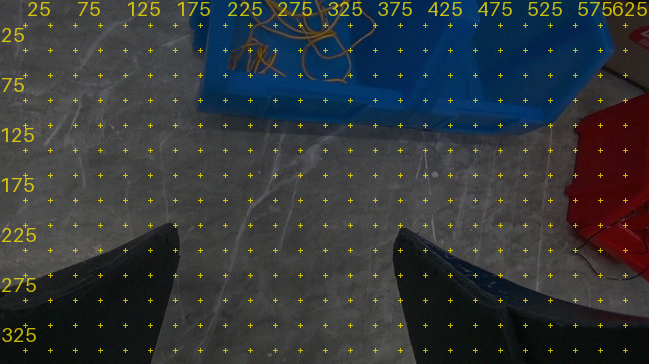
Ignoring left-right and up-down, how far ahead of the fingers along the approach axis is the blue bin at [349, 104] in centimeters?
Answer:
12.4 centimeters
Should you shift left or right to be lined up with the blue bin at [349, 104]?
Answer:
Right
